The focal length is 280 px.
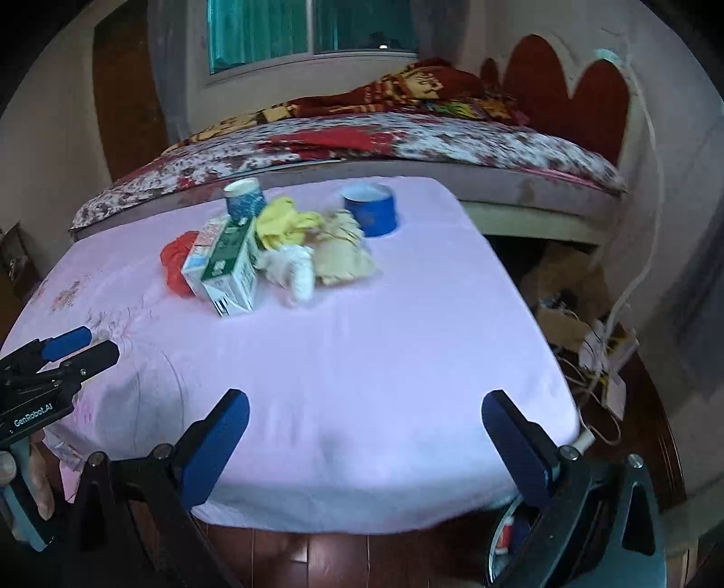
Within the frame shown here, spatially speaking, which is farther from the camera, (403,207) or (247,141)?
(247,141)

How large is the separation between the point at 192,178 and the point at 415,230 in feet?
1.874

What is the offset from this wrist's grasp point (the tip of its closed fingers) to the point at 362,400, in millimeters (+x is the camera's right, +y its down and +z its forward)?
(-3, 30, 71)

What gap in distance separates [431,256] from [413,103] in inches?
49.67

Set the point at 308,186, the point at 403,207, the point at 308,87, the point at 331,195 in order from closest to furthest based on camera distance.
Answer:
the point at 403,207 < the point at 331,195 < the point at 308,186 < the point at 308,87

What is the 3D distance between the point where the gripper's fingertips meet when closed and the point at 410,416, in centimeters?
7.8

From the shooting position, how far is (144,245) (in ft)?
1.356

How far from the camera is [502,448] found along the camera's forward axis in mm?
85

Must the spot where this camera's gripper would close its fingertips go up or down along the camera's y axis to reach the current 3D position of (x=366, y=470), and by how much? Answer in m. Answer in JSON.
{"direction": "down", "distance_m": 0.072}

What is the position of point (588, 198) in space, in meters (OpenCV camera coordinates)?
(0.677, -0.341, 0.585)

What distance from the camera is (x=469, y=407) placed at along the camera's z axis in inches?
7.41

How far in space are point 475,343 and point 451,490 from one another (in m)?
0.126

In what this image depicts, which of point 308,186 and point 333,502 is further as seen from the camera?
point 308,186

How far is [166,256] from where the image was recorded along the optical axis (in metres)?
0.291

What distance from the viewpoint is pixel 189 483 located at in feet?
0.185

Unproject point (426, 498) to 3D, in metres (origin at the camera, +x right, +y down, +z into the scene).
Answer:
(0.045, 0.138, 0.166)

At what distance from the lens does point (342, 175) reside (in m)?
0.563

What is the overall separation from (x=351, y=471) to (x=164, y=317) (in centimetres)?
27.8

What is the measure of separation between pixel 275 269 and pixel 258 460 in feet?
0.609

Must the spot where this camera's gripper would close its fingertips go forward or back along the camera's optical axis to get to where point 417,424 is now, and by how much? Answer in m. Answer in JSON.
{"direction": "forward", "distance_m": 0.054}

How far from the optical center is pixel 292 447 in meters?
0.175

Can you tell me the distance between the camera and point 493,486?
167 millimetres

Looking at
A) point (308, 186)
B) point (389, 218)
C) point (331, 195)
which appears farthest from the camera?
point (308, 186)

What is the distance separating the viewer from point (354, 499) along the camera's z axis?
16.6 centimetres

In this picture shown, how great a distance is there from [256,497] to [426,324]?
20.8 cm

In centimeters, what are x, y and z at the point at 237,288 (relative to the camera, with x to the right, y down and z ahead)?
(-12.3, -2.2, 24.8)

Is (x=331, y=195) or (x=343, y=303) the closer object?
(x=343, y=303)
